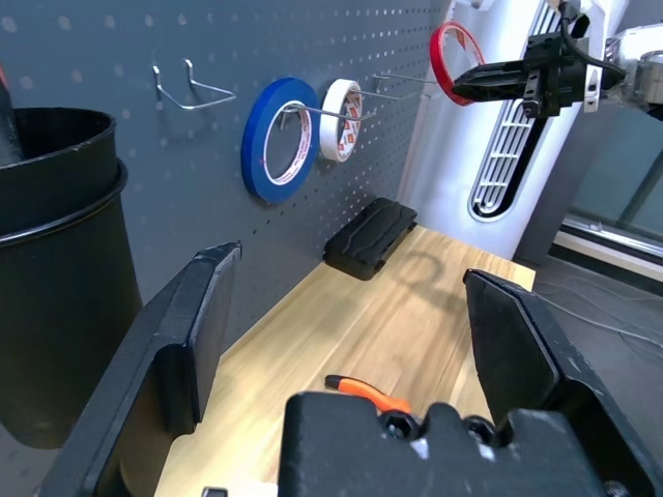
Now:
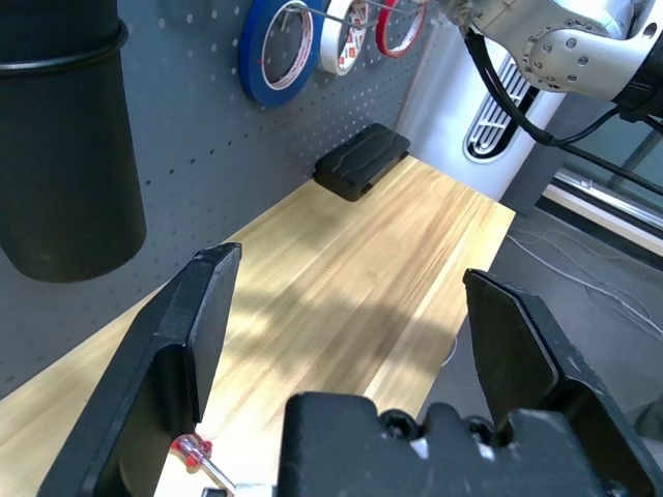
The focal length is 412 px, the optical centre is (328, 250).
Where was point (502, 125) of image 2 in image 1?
[504, 183]
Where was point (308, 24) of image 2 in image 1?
[306, 120]
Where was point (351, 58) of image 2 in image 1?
[350, 144]
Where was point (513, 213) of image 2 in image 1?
[533, 272]
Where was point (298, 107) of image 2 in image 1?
[303, 196]
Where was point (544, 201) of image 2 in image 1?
[557, 248]
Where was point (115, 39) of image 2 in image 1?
[114, 186]
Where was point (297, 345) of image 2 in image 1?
hidden
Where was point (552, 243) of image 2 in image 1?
[573, 291]
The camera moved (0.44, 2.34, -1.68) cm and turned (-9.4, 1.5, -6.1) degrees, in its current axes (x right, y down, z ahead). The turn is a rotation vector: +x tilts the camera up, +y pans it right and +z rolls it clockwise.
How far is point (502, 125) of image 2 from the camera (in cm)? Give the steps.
Match in image 1: (504, 183)
Lens distortion: small
Without the rotation = (504, 183) rotated by (9.4, -1.5, 6.1) degrees = (508, 132)
Parallax in y = 132 - 125 = 7 px, too small to triangulate
Estimated depth: about 98.7 cm
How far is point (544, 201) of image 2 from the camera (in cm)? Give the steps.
Match in image 1: (557, 248)
Lens distortion: small
Without the rotation = (557, 248) rotated by (9.4, -1.5, 6.1) degrees = (548, 204)
Parallax in x = 548 - 544 = 4 px, too small to triangulate
Estimated depth: about 192.1 cm
